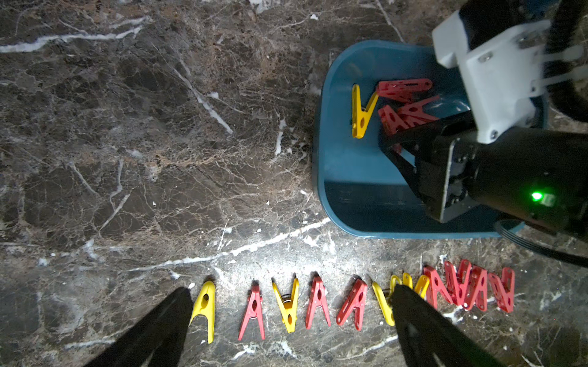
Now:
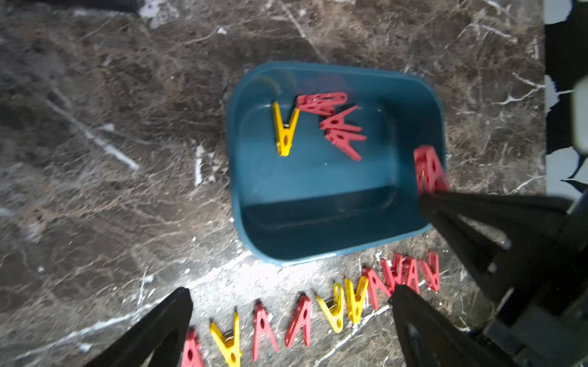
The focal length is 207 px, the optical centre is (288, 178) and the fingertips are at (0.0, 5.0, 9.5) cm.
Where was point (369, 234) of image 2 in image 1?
[434, 225]
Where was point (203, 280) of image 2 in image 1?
[271, 242]
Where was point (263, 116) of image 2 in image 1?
[343, 97]
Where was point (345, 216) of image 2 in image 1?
[405, 208]
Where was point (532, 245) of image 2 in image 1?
out of view
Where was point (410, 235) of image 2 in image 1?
[481, 237]
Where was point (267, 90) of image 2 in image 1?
[354, 71]
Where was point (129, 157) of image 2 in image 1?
[226, 122]
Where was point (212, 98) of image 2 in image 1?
[299, 77]
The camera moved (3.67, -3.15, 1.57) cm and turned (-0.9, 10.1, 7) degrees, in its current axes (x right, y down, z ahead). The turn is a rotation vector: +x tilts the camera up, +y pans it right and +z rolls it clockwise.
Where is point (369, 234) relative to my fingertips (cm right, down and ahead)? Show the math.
In image 1: (434, 225)
Lens distortion: small
With the camera's turn undone = (434, 225) rotated by (0.9, -10.1, -7) degrees = (389, 203)
Disparity in y = 203 - 234 = -31 px
Pixels from centre = 203 - 178 = 25 px
Depth = (focal length * move down - pixels from centre * move ahead) / disparity = (207 * (-3.15) - 25 * 1.57) / (-31) = (-652.05 - 39.25) / (-31) = -691.3 / (-31) = 22.3 cm
Right of the camera ≈ 8.7 cm
Down from the camera ≈ 5.7 cm
From the fingertips = (right, down, depth) - fingertips = (8.7, 5.7, 22.3) - (0.0, 5.0, 9.5) = (8.7, 0.7, 12.8) cm
Would closing now pinch that exact spot? no
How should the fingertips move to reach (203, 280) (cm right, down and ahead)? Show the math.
In image 1: (271, 242)
Lens distortion: small
With the camera's turn undone = (271, 242) rotated by (0.9, -10.1, -7) degrees = (242, 244)
Disparity in x = 242 - 203 = 39 px
Pixels from centre = 242 - 288 = -46 px
Depth = (focal length * move right - pixels from centre * move ahead) / disparity = (207 * 3.67 - (-46) * 1.57) / 39 = (759.69 - (-72.22)) / 39 = 831.91 / 39 = 21.3 cm
Right of the camera ≈ -8.8 cm
Down from the camera ≈ 9.9 cm
From the fingertips = (right, down, depth) - fingertips = (-8.8, 9.9, 21.3) - (0.0, 5.0, 9.5) = (-8.8, 4.9, 11.8) cm
Would closing now pinch that exact spot? no
